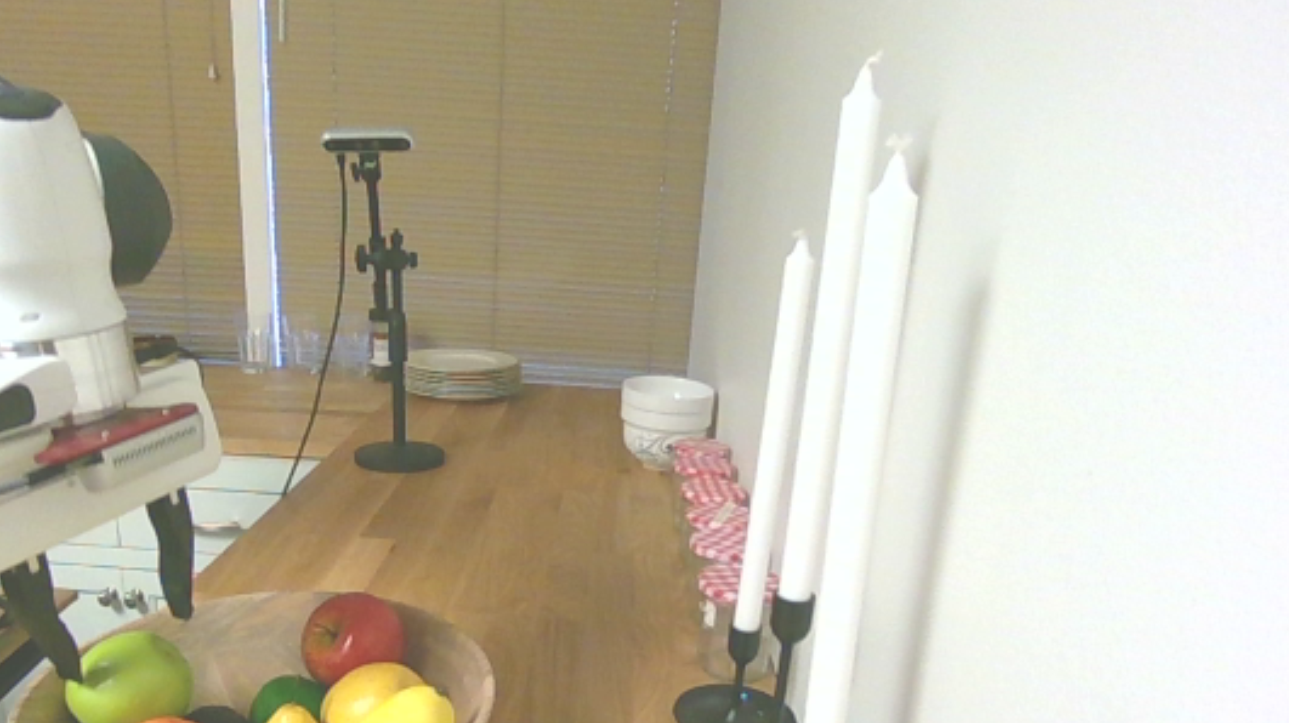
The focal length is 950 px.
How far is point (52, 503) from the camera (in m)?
0.565
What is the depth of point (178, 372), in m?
0.634
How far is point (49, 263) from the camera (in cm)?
51.7
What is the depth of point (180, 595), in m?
0.671
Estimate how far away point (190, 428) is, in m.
0.647
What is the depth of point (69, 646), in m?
0.598
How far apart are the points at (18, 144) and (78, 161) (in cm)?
3.4
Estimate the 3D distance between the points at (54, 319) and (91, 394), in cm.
4.6
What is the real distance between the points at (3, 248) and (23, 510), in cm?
14.8
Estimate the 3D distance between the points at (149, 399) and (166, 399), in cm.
1.4
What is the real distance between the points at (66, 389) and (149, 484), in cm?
10.1
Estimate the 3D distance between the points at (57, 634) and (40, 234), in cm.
24.2
